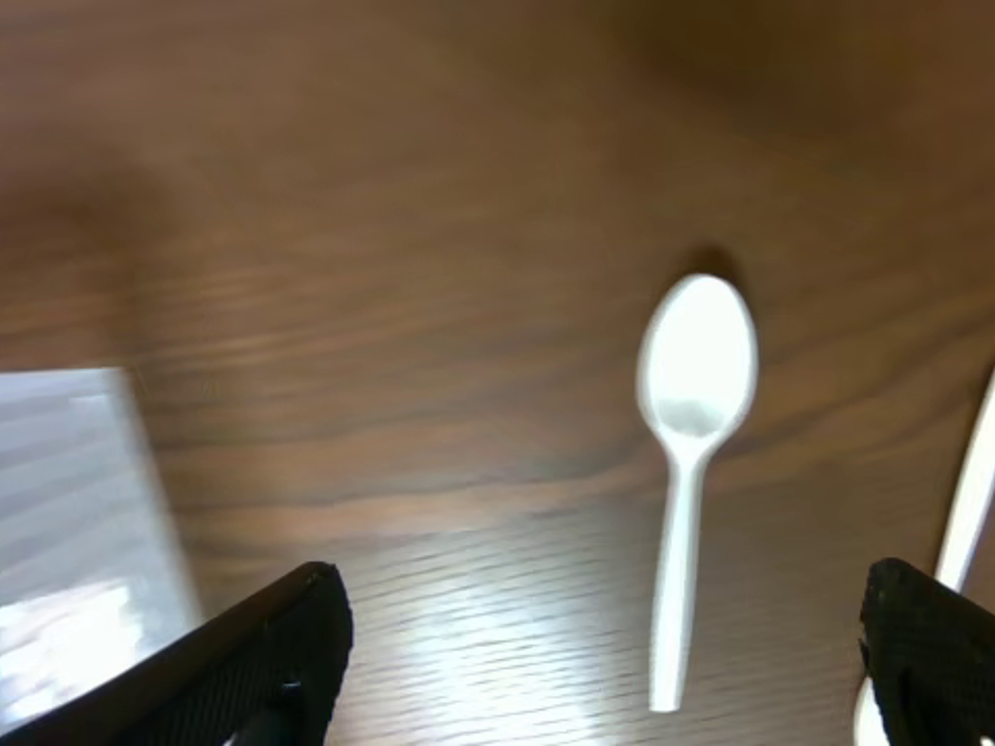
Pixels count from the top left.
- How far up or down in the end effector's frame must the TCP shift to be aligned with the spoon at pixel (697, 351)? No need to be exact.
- Down 2 cm.
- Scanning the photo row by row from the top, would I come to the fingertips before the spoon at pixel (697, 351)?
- No.
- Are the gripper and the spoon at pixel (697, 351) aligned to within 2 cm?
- No.
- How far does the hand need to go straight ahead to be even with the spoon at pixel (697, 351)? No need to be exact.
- ~15 cm.
